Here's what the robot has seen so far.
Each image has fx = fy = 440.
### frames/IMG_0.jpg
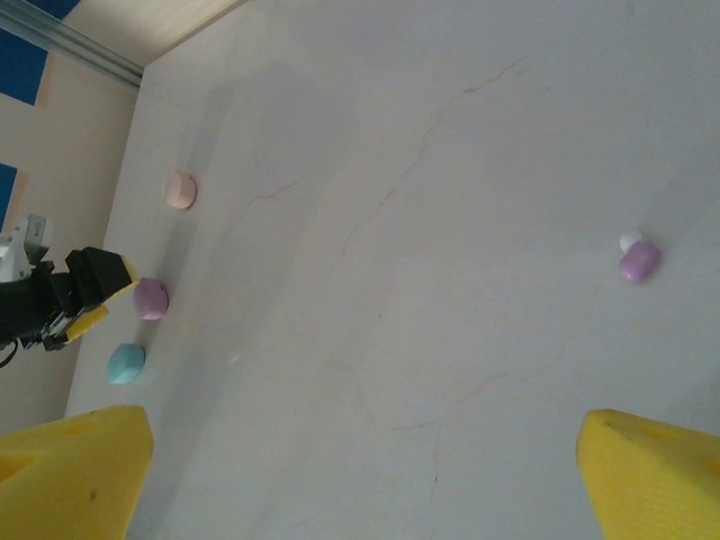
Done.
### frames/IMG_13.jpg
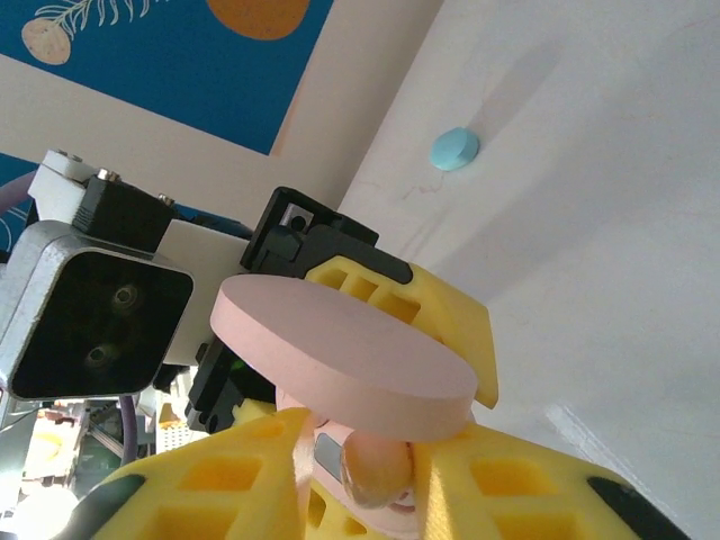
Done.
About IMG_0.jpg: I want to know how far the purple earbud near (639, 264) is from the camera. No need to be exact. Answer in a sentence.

It's roughly 9 inches from the lens.

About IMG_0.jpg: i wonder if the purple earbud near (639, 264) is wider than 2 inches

no

